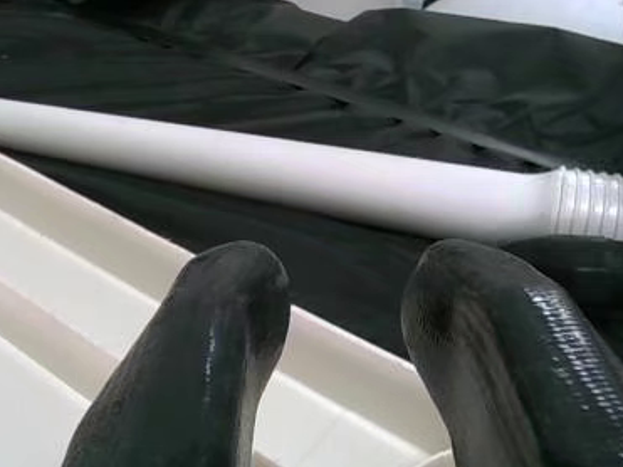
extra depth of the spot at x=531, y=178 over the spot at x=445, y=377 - 19 cm
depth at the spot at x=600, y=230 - 26 cm
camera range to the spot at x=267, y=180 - 31 cm
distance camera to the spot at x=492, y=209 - 28 cm
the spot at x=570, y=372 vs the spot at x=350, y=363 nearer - The spot at x=570, y=372
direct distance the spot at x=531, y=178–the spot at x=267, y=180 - 11 cm
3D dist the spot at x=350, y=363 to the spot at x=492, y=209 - 10 cm
